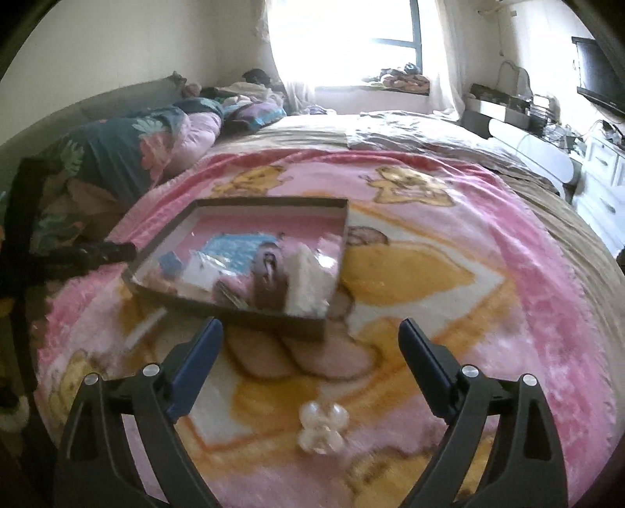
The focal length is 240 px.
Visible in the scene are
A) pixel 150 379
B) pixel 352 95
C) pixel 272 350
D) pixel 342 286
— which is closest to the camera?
pixel 150 379

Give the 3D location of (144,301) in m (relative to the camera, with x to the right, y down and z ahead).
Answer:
(-0.235, 0.064, 0.278)

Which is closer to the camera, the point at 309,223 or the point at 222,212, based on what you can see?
the point at 309,223

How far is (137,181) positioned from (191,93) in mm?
1702

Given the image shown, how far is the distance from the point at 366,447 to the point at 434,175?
0.572 meters

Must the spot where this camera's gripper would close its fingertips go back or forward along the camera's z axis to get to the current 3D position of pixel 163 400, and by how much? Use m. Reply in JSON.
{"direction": "back", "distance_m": 0.070}

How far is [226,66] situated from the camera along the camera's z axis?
79.95 inches

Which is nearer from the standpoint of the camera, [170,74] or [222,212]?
[222,212]

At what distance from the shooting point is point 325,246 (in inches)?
13.04

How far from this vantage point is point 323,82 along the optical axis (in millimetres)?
2264

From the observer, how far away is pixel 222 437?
14.6 centimetres

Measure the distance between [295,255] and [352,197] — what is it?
0.797 feet

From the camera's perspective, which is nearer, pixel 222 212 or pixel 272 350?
pixel 272 350

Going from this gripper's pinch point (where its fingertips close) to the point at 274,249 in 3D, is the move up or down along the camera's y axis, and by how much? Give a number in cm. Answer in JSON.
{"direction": "up", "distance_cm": 4.5}

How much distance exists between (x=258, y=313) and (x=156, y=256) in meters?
0.249

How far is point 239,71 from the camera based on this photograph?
81.34 inches

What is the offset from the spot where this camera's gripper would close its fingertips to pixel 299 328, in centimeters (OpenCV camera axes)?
(-1.1, 3.0, 8.7)

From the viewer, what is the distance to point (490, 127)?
1.491 meters

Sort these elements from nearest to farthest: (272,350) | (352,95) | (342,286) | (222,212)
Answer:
(272,350), (342,286), (222,212), (352,95)

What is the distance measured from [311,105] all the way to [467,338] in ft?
8.856

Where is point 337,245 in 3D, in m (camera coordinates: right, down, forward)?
(0.038, -0.015, 0.330)

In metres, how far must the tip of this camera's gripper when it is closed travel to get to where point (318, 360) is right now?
0.099

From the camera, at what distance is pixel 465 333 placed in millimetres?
203

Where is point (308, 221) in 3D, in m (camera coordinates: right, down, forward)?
(-0.004, -0.056, 0.384)

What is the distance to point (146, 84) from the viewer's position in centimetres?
119.3

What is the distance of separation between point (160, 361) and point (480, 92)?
3139mm

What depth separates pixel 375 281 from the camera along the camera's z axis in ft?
0.915
